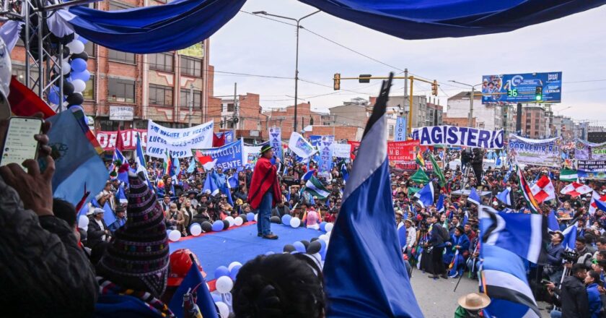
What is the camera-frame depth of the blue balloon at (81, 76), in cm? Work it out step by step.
Edges: (69, 75), (90, 76)
Actual size across the line of sight ≈ 33.6 cm
Size in pixels = sqrt((90 - 69)^2 + (76 - 75)^2) = 21 px
Focal length ≈ 440 px
Depth = focal length * actual size / size in pixels = 440 * 33.6 / 21 = 704.0 cm
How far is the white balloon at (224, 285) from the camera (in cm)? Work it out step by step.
Edges: (224, 275), (224, 293)
Actual size across the line of sight ≈ 22.6 cm
Size in pixels = 293 - 275 = 18 px
Depth = focal length * actual size / size in pixels = 440 * 22.6 / 18 = 552.4 cm
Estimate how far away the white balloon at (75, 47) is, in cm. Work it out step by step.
Edges: (66, 46), (84, 46)
Actual size across the line of sight ≈ 27.4 cm
Size in pixels = 84 - 66 = 18 px
Depth = focal length * actual size / size in pixels = 440 * 27.4 / 18 = 669.8 cm
